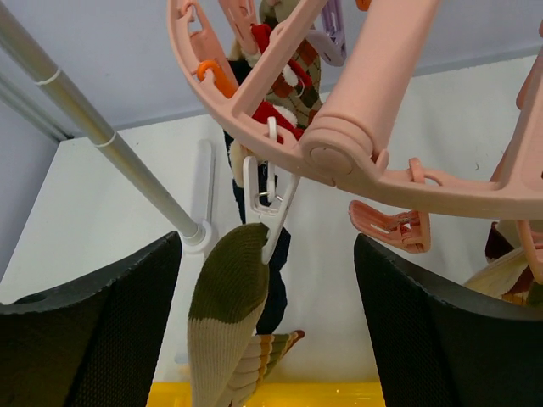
Gripper needs to go left or right to reach the pink clip near (240, 14)?
A) left
B) right
=> A
Which direction and how far sideways to align the fingertips with the white clip near (272, 218)?
=> right 0.003 m
Is the separation between the striped sock near (231, 292) and the tool tip below 0.032 m?
A) No
B) Yes
=> A
What forward advance puts the fingertips level with the pink clip near (240, 14)?
A) 0.187 m
B) 0.367 m
C) 0.515 m
D) 0.262 m
=> A
